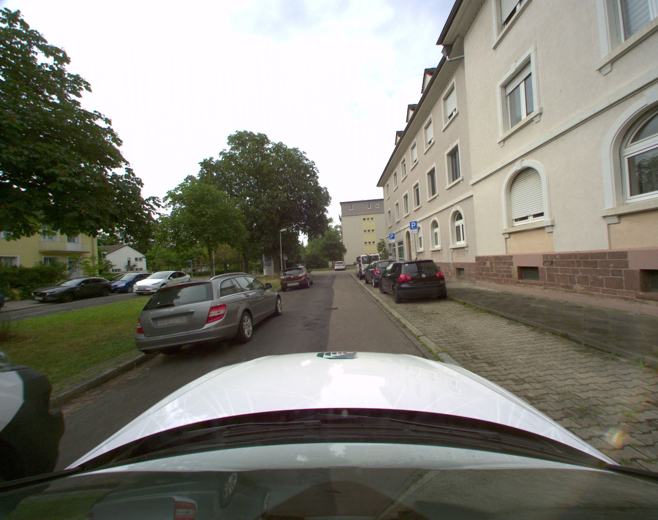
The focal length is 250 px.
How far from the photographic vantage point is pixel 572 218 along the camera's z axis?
5.87m

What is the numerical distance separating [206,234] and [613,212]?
50.3 ft

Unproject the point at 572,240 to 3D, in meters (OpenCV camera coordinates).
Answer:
(5.71, -0.43, 5.89)

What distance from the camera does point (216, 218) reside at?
52.1 ft

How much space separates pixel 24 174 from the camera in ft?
17.0

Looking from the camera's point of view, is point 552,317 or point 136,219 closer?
point 552,317

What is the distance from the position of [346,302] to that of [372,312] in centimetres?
192

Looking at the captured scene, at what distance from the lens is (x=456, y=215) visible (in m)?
12.3

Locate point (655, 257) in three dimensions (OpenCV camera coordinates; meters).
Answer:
(5.68, -0.02, 4.35)

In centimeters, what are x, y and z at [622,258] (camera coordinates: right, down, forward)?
(567, 0, 484)

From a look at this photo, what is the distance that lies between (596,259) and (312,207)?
71.6 feet

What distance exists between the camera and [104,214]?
5279mm

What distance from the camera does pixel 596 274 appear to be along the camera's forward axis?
534 centimetres

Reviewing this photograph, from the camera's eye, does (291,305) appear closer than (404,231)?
Yes

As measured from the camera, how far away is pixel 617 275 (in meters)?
4.95

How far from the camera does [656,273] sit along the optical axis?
4661mm

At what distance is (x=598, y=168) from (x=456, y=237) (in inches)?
289

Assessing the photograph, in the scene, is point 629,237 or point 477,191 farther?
point 477,191

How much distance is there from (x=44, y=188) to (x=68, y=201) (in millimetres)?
716

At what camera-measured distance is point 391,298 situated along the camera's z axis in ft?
31.8

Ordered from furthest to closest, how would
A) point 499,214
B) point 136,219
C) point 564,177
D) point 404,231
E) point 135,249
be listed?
point 135,249 → point 404,231 → point 499,214 → point 136,219 → point 564,177

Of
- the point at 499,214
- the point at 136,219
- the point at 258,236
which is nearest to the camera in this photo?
the point at 136,219

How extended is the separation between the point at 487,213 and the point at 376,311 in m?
5.67
